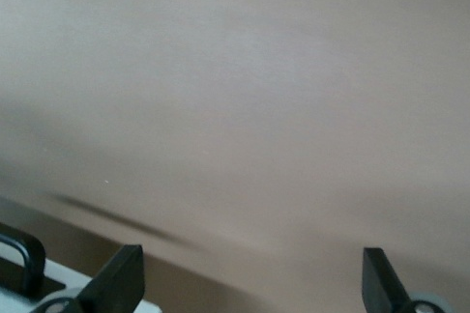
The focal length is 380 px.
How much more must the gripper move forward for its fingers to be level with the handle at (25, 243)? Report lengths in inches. 3.6 in
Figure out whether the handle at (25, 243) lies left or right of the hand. left
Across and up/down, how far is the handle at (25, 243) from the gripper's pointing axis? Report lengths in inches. 6.5 in left; 1.5 in down
